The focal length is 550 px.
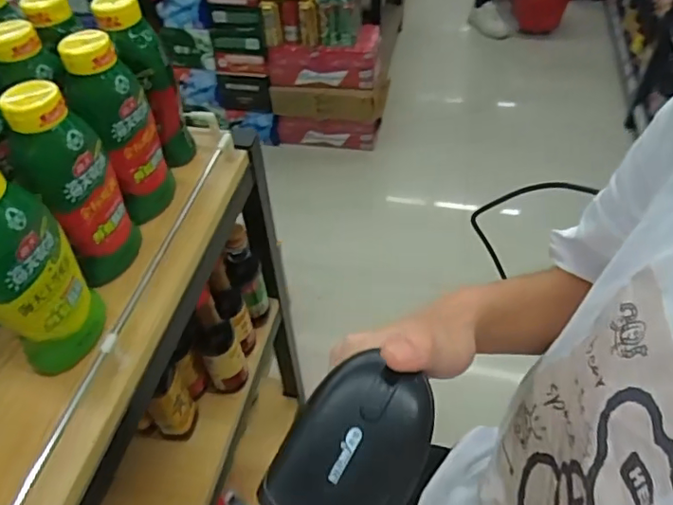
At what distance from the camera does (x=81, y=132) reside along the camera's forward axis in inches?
21.04

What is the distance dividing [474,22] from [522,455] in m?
2.375

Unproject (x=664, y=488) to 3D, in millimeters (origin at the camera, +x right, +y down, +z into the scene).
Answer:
(142, 101, 255)

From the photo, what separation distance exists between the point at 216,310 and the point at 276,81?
1.220 metres

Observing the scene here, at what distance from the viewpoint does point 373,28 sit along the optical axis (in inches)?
73.62

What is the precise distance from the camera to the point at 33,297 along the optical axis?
1.649 feet

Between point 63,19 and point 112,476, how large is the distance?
0.638 metres

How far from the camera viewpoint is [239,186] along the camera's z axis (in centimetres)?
79.2

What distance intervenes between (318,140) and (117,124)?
4.773 ft

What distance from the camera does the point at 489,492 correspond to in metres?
0.418

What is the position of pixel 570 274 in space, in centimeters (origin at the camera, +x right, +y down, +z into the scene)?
(18.0, 1.5, 43.6)

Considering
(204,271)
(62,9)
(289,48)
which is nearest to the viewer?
(62,9)

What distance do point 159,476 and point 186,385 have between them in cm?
13.4

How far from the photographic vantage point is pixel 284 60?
178.4 centimetres

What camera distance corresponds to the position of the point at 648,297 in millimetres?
286

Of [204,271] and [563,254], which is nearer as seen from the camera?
[563,254]

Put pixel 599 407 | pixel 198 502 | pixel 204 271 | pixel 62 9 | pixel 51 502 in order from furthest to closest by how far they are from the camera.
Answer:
pixel 198 502, pixel 204 271, pixel 62 9, pixel 51 502, pixel 599 407

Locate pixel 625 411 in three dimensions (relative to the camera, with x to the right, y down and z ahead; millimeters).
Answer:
(143, 78, 288)

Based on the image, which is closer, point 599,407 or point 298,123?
point 599,407

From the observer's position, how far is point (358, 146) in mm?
2025

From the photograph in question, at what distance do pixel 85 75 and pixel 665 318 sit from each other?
0.553m

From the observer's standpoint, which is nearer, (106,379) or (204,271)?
(106,379)

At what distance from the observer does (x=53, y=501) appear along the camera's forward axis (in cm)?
50.9
